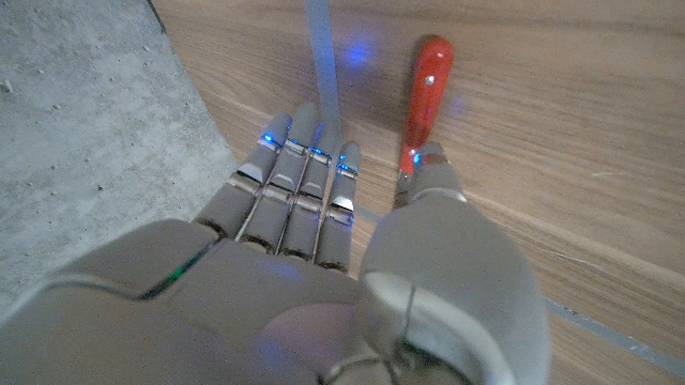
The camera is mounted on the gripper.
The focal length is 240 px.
Q1. farther from camera: point (210,172) than the knife at (424,91)? True or false?
A1. True.

Q2. how far away is the table at (557,139) from the camera in this shot
No need to be exact.
A2. Approx. 12 cm.

Q3. I'm trying to tell which is farther from the camera, point (191,140) or point (145,126).
A3. Point (191,140).

Q4. Camera-wise, point (516,37) or point (331,60), which is closer?
A4. Point (516,37).

Q5. What's the distance from my viewpoint to point (391,83)? No need to be exact.
A5. Approx. 15 cm.

